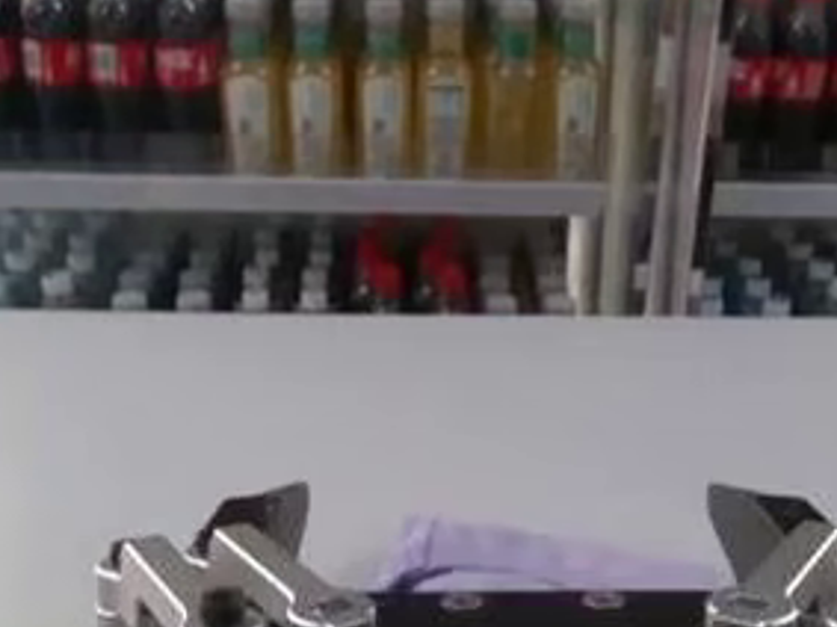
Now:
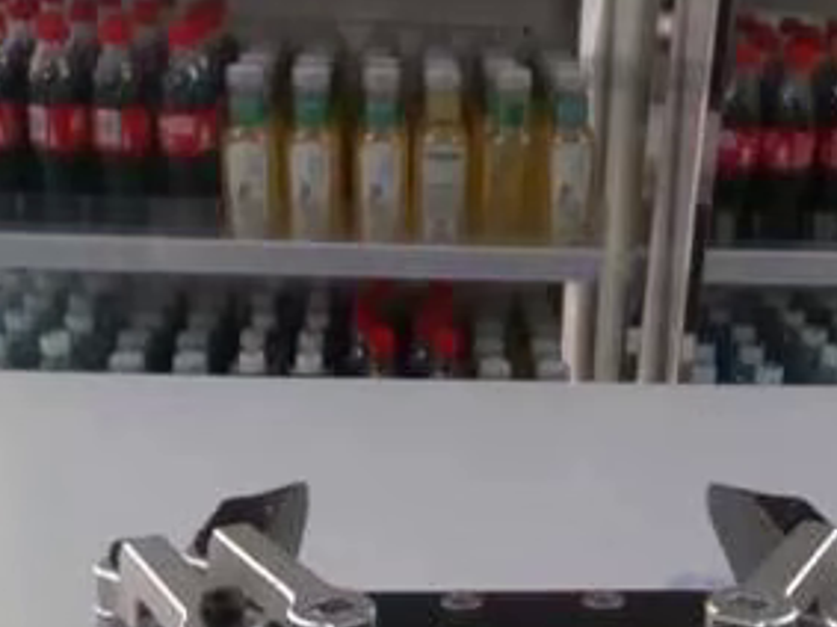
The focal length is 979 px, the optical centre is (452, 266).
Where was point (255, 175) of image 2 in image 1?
[256, 111]
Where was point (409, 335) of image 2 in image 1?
[414, 271]
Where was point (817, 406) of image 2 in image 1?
[835, 339]
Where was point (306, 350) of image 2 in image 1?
[310, 287]
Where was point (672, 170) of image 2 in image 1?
[681, 104]
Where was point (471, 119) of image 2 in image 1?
[475, 51]
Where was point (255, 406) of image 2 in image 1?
[265, 344]
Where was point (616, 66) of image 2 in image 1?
out of view
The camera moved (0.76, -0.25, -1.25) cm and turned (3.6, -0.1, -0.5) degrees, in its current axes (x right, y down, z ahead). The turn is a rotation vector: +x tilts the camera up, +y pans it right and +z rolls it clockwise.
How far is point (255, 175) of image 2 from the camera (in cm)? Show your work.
Match in image 1: (256, 111)
Lens distortion: small
Corrected for the turn = (256, 111) rotated by (-3.6, 0.1, 0.5) degrees = (260, 172)
Disparity in x = 260 - 255 = 5 px, too small to triangulate
Depth by eye ≈ 108.4 cm
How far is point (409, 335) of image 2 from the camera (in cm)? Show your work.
Match in image 1: (414, 271)
Lens distortion: small
Corrected for the turn = (414, 271) rotated by (-3.6, 0.1, 0.5) degrees = (415, 332)
Disparity in x = 415 - 409 = 6 px, too small to triangulate
Depth by eye ≈ 121.8 cm
